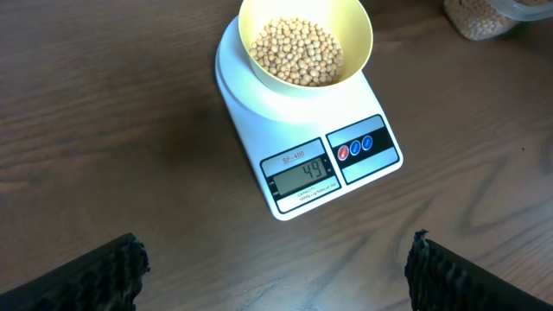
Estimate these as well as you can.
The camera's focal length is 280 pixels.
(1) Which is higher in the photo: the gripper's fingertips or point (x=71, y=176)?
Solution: point (x=71, y=176)
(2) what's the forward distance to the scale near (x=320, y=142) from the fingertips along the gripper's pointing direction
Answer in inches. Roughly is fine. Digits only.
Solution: 7
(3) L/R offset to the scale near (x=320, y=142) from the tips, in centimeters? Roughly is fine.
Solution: right by 4
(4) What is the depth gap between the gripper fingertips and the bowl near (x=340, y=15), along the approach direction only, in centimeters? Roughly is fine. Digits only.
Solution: 24
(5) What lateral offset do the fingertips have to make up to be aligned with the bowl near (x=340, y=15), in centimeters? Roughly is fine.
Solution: right by 6
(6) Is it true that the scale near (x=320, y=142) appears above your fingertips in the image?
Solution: yes
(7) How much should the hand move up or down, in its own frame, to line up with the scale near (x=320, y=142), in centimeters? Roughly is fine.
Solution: down by 4
